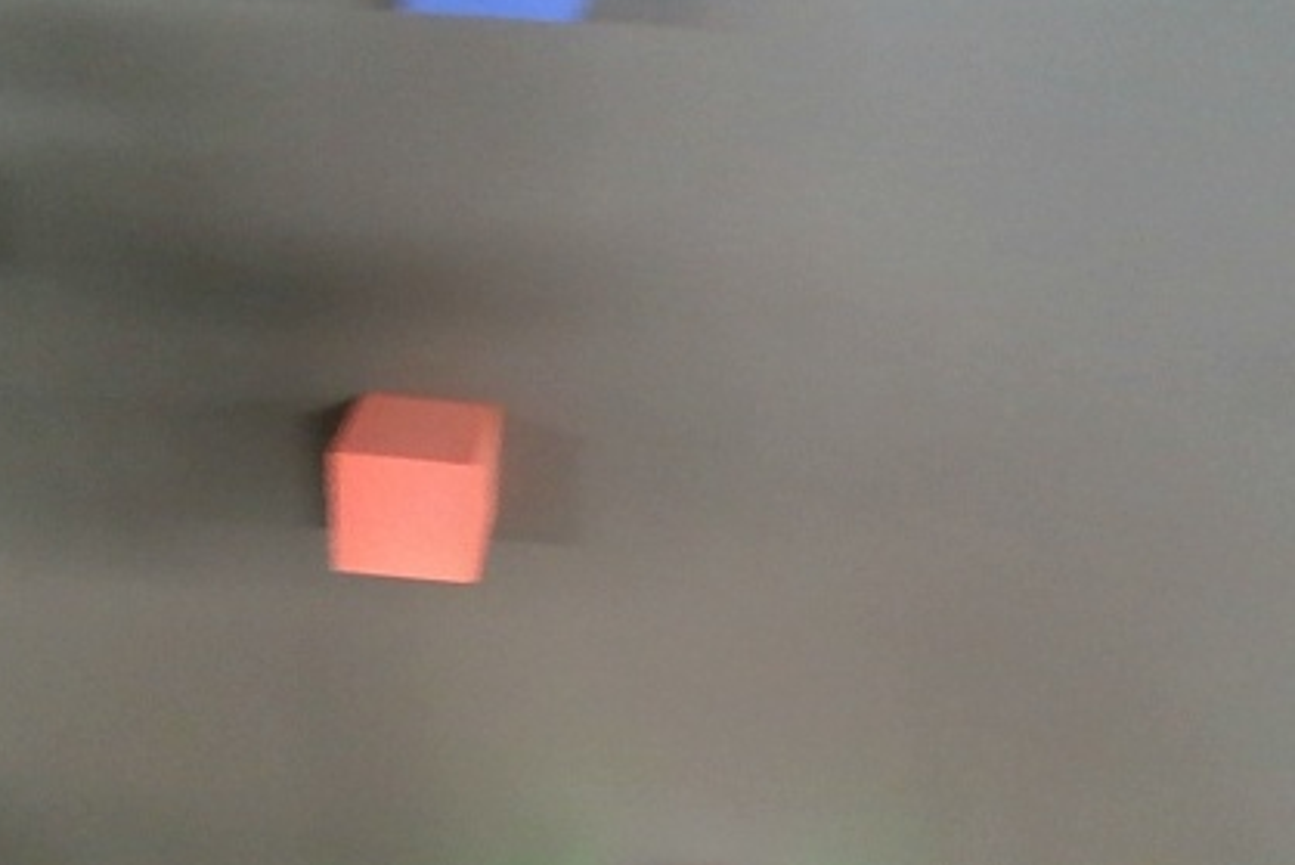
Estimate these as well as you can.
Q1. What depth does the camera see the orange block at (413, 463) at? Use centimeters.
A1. Roughly 51.4cm from the viewpoint.

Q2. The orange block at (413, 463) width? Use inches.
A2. It measures about 2.9in.

